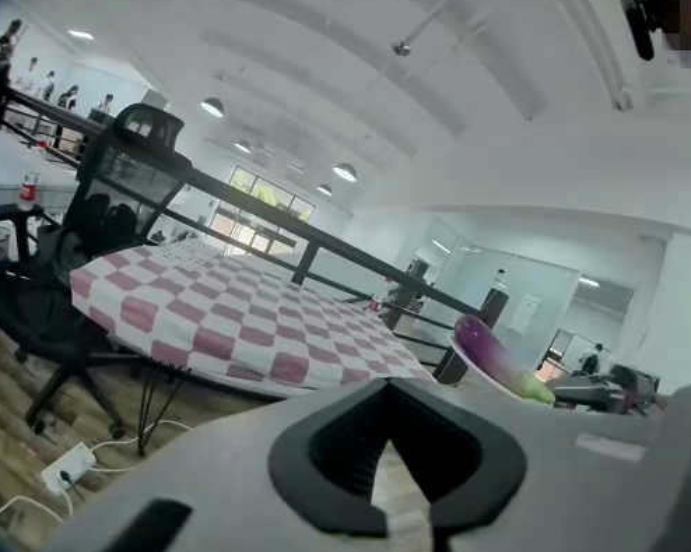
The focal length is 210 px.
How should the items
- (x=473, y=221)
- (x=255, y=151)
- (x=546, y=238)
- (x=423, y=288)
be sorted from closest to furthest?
(x=423, y=288) < (x=546, y=238) < (x=473, y=221) < (x=255, y=151)

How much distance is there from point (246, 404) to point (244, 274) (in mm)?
794

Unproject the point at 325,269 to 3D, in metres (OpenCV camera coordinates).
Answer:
(-0.253, -0.087, 2.633)

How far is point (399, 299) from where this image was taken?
317.4cm

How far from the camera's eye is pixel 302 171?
647.9 centimetres

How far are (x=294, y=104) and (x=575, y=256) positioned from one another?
6.529 metres

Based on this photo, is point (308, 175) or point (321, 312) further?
point (308, 175)

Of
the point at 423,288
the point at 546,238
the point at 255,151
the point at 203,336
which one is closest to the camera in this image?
the point at 203,336

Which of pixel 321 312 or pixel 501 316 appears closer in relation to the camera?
pixel 321 312

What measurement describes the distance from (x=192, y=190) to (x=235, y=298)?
704.6 centimetres

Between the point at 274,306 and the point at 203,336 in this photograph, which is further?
the point at 274,306

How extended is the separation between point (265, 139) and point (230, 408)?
7.118 metres

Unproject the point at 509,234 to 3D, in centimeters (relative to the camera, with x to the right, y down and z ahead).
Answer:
(347.8, -93.4, 366.1)

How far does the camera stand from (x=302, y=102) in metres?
4.021

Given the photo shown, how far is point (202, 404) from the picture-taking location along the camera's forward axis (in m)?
0.947

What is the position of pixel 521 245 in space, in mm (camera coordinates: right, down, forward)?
(3526, -655, 3386)

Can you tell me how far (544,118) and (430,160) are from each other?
7.831 ft

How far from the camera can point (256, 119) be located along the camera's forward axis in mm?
5041

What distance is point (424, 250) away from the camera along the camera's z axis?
4474 mm

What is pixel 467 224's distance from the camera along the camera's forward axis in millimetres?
4085

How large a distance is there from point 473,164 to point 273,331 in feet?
11.388

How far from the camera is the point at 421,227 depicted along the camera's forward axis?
13.275 feet

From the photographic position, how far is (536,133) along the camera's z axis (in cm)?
169.7
